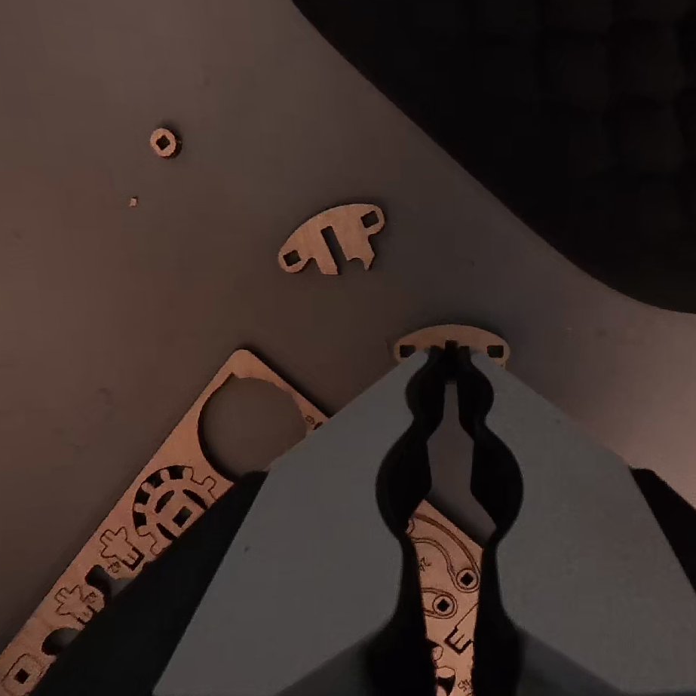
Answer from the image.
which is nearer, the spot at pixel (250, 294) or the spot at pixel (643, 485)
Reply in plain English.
It's the spot at pixel (643, 485).
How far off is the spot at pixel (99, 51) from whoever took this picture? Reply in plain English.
That's 7.4 in.
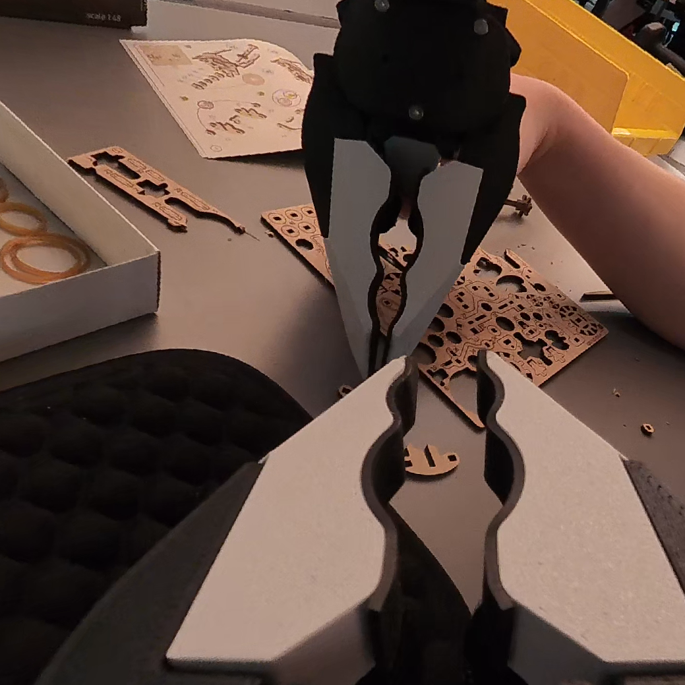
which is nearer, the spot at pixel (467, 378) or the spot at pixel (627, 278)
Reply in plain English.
It's the spot at pixel (467, 378).
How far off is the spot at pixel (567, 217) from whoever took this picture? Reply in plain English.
That's 13.5 in.
